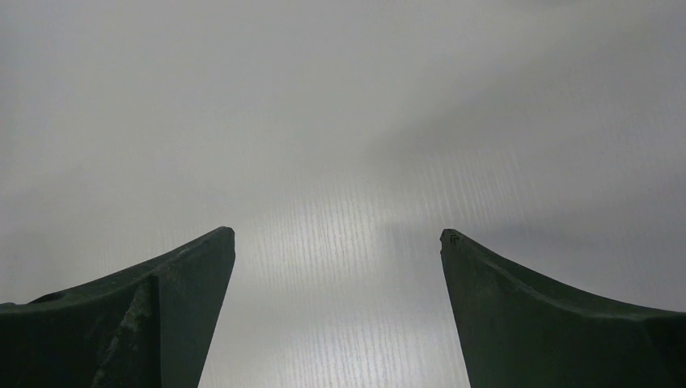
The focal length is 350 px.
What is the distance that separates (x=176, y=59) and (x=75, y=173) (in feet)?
0.541

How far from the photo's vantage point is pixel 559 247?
0.202 metres

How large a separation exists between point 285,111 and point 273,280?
0.132 metres

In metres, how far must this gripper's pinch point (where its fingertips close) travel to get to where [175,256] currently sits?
0.064

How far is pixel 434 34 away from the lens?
9.39 inches

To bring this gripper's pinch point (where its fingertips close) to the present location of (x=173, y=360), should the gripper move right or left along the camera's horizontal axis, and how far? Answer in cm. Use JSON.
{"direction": "left", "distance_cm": 4.4}

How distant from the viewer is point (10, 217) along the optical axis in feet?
1.288

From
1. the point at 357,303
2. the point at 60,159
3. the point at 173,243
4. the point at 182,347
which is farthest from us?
the point at 60,159

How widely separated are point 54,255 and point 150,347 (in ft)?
1.229

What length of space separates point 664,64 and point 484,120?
9.7 centimetres

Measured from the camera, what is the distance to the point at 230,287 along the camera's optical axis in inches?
11.02

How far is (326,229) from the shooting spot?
10.03 inches

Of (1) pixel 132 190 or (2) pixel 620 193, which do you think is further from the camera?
(1) pixel 132 190

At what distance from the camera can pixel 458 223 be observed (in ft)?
0.732

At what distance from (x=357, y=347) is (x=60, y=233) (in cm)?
33.5

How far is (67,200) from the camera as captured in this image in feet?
1.180

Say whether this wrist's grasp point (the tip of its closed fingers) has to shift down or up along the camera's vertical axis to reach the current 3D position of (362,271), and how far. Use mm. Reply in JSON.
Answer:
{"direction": "down", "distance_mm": 36}

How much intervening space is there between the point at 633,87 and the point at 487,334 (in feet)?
0.606

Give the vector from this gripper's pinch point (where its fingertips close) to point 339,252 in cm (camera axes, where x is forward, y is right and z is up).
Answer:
(10.1, -0.1, -2.4)

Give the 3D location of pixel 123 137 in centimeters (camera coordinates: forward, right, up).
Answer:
(33.8, -22.0, 5.3)

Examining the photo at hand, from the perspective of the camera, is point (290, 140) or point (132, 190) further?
point (132, 190)

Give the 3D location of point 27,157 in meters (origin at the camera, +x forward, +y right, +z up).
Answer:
(0.391, -0.362, 0.040)

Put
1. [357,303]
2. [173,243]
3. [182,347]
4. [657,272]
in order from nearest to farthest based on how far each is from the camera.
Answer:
[182,347] → [657,272] → [357,303] → [173,243]

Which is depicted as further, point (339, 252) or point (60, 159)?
point (60, 159)

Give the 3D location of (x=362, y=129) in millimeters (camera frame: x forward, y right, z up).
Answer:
(252, 9, 45)

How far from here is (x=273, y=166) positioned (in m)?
0.275

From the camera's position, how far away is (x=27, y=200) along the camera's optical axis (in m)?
0.384
